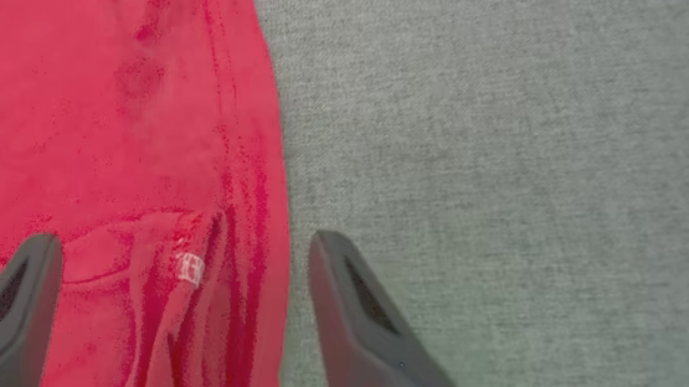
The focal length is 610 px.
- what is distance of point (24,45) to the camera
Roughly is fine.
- 0.20 m
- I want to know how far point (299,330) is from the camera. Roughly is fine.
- 0.16 m
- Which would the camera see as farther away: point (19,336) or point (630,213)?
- point (630,213)
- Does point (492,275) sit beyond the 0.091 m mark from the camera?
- yes
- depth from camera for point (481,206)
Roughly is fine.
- 0.18 m
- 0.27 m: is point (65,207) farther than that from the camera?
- no
